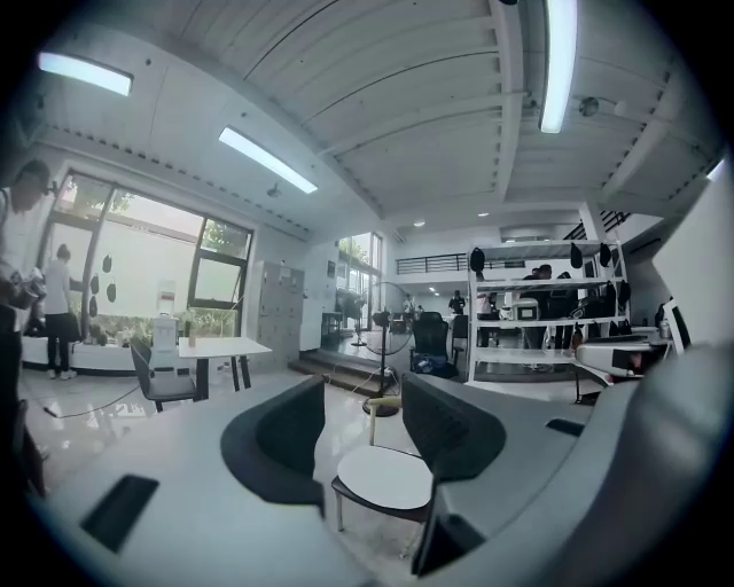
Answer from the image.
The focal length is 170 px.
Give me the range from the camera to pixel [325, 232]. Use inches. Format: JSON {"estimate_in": 148.3}
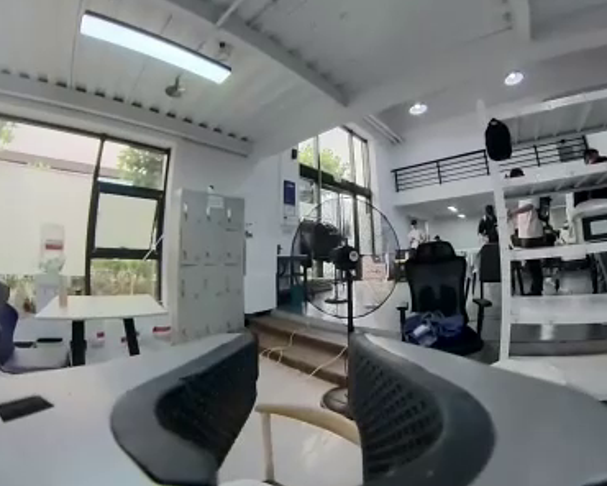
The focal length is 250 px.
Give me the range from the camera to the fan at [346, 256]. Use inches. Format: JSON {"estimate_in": 65.4}
